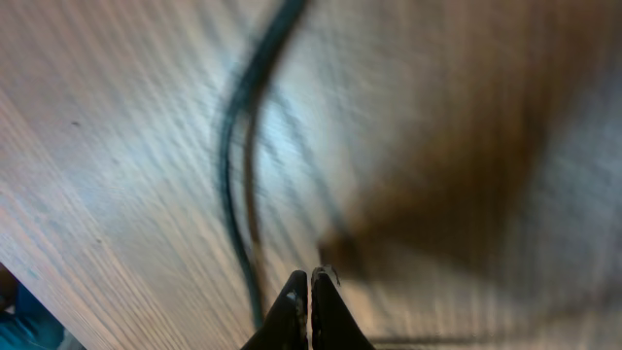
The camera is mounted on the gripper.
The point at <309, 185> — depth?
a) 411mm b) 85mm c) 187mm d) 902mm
b)
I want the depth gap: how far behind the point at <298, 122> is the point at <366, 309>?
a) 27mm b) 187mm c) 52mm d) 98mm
a)
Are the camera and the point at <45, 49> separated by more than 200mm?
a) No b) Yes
a)
